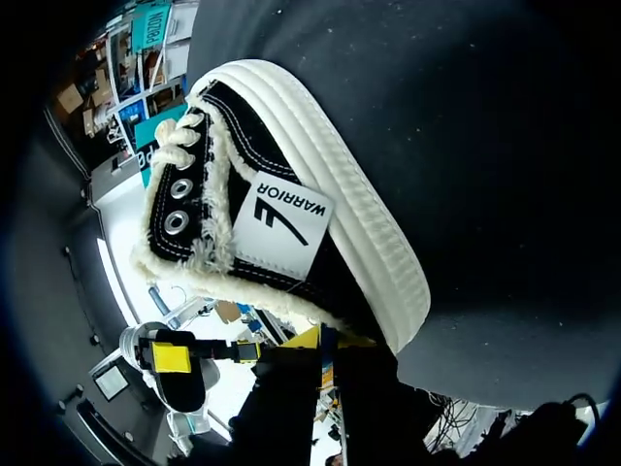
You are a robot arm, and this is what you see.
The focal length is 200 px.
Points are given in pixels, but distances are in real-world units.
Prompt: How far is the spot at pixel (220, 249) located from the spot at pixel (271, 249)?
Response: 1.9 centimeters.

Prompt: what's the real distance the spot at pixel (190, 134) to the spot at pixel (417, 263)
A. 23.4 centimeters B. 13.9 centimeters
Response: B

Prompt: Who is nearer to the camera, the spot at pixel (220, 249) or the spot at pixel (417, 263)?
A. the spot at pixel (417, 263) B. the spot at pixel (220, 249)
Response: B

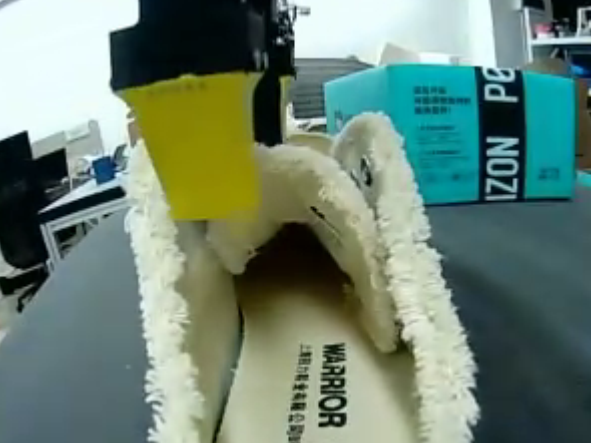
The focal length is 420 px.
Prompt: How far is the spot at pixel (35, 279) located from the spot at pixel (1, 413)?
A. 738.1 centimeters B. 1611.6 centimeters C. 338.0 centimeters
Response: C

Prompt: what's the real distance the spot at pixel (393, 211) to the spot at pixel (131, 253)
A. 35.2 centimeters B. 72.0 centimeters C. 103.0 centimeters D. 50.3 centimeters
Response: A

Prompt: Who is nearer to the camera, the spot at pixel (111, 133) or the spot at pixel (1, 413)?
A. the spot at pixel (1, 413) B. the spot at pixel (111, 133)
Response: A

